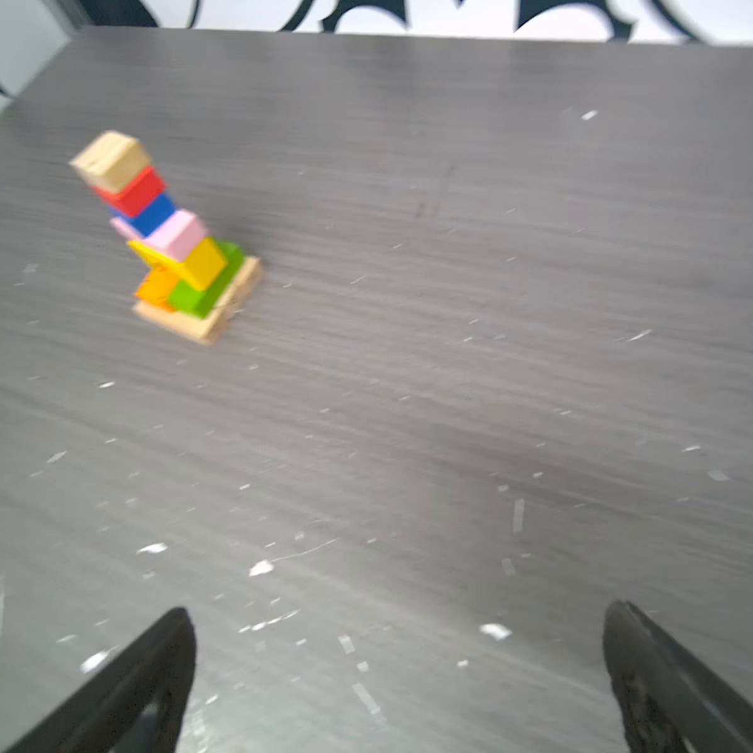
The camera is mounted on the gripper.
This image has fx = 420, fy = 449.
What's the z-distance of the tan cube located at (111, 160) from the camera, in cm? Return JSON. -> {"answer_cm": 24.1}
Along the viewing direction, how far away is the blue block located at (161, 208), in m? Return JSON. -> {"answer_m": 0.271}
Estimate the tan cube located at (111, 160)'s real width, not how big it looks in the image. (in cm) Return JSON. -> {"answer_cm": 3.7}
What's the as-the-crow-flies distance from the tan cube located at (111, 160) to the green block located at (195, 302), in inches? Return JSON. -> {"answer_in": 3.7}
